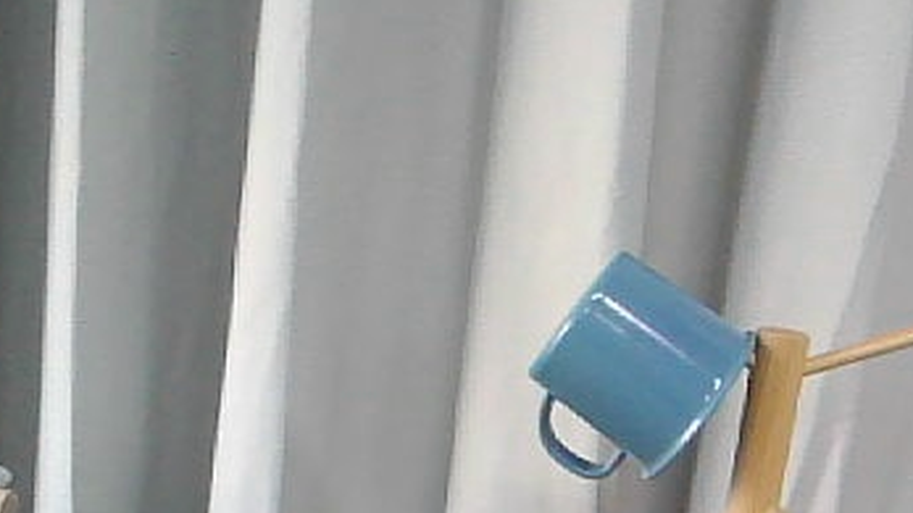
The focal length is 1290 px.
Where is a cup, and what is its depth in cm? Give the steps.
Position in the image: (643, 359)
Edges: (558, 328), (696, 428)
Apparent size = √((696 - 558)² + (428 - 328)²) = 170 px
Physical size ≈ 6.8 cm
Depth = focal length · physical size / apparent size = 1290 · 6.8 / 170 = 51.6 cm
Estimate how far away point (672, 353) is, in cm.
49.9
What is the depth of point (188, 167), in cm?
72.6
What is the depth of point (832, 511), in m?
0.673
